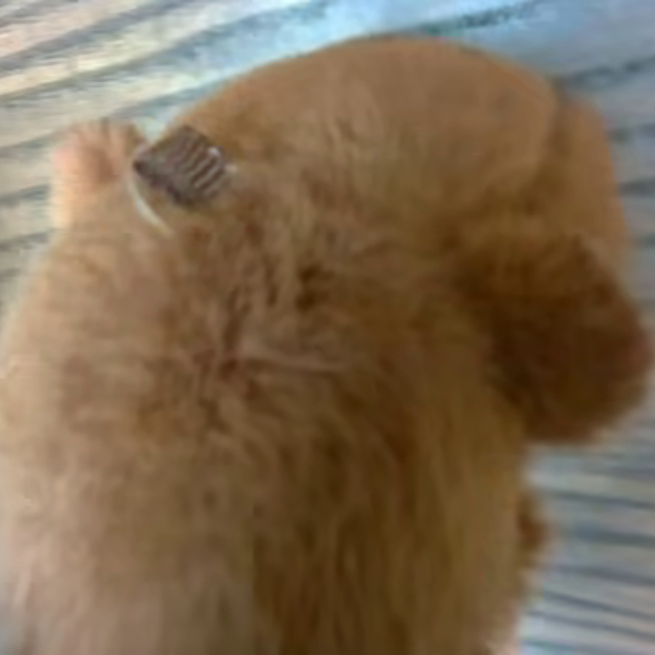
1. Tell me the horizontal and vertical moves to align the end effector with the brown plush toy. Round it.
right: 1 centimetre, up: 5 centimetres
